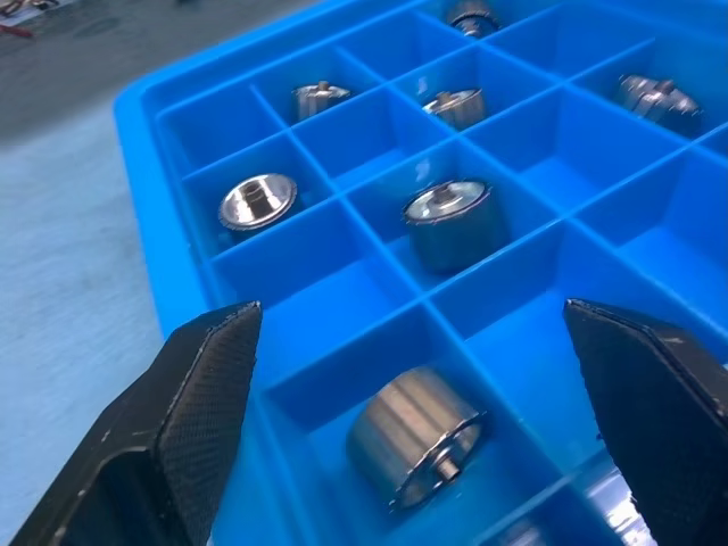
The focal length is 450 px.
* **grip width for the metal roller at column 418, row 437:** 3 cm
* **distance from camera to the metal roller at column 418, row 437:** 11 cm
